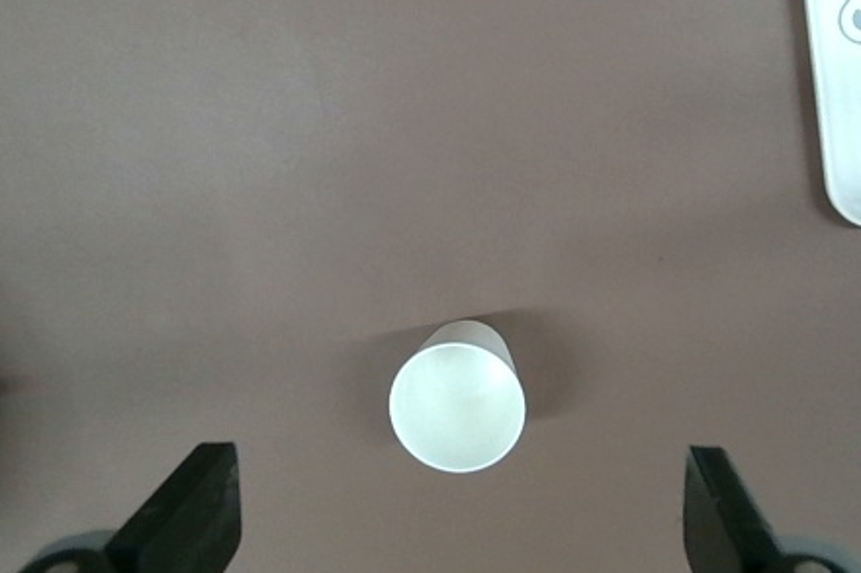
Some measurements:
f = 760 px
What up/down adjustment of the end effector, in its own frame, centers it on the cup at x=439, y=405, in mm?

The gripper's vertical error to the cup at x=439, y=405, expressed in its own frame, is 97 millimeters down.

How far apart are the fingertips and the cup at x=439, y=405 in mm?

The cup at x=439, y=405 sits 329 millimeters from the gripper's fingertips.

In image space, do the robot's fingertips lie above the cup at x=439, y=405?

No.

